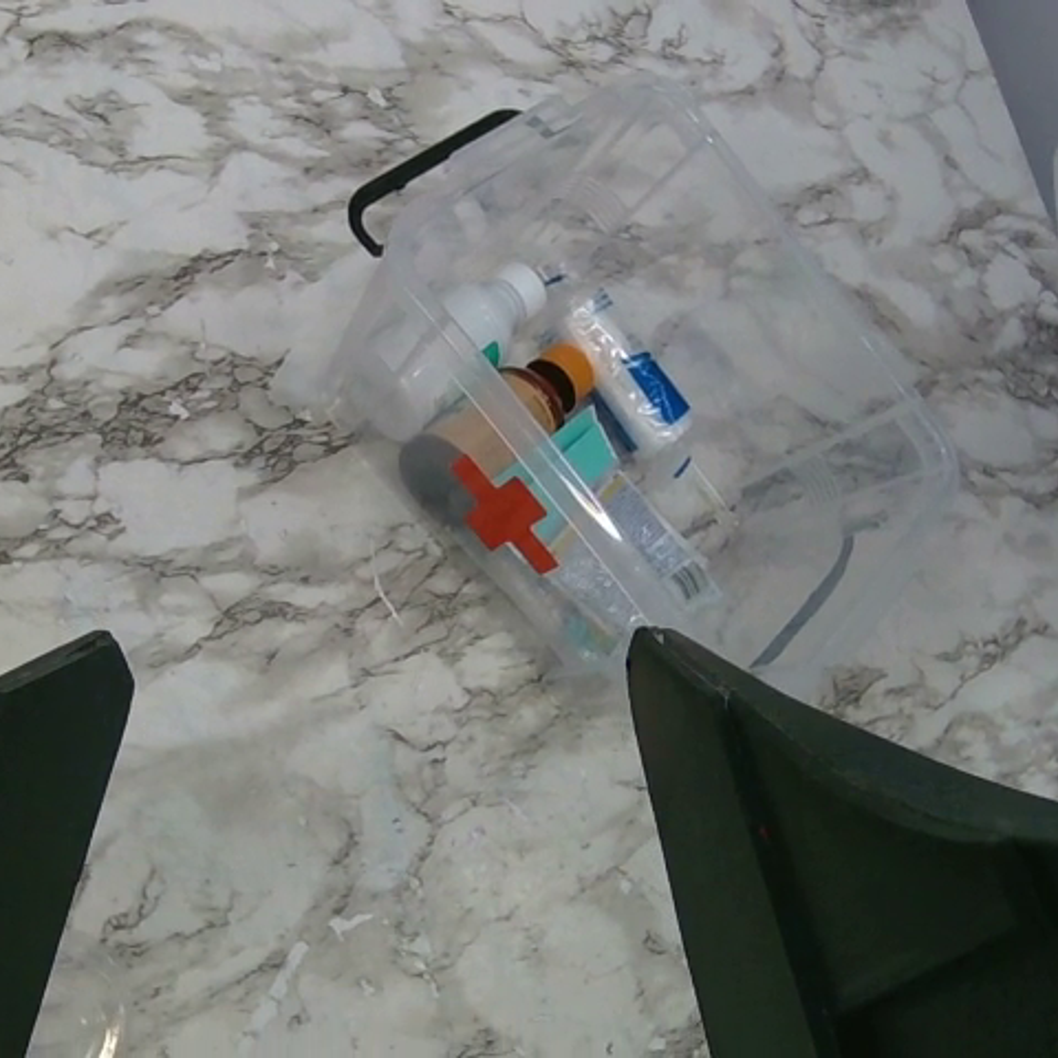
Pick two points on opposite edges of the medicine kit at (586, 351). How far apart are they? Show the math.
True span ≈ 25.0 cm
Edge pixels: (425, 151), (836, 661)
Apparent span = sqrt((836 - 425)^2 + (661 - 151)^2) = 655 px
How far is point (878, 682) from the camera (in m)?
0.466
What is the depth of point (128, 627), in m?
0.342
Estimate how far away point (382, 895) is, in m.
0.351
